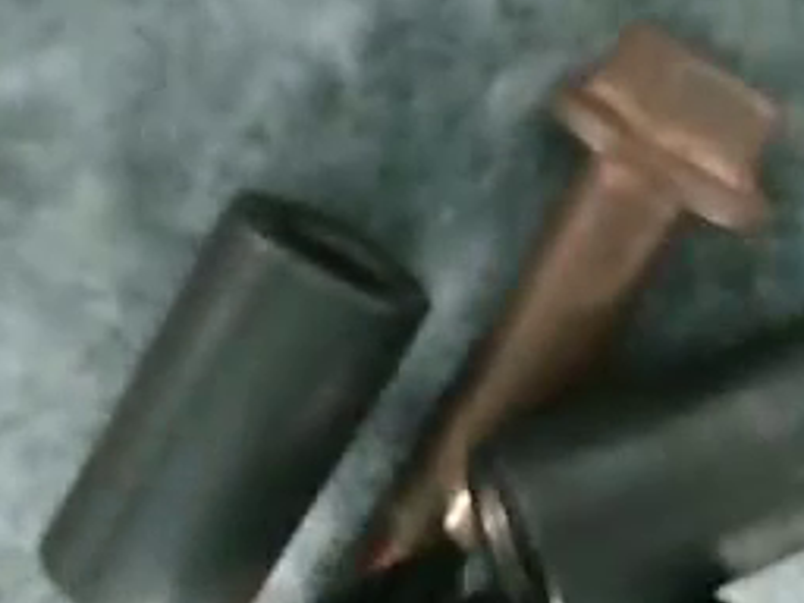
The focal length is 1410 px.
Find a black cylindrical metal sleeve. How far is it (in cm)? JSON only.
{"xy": [293, 321], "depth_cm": 11.6}
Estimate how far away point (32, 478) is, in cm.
13.8
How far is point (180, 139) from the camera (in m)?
0.128
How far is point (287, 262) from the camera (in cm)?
11.5
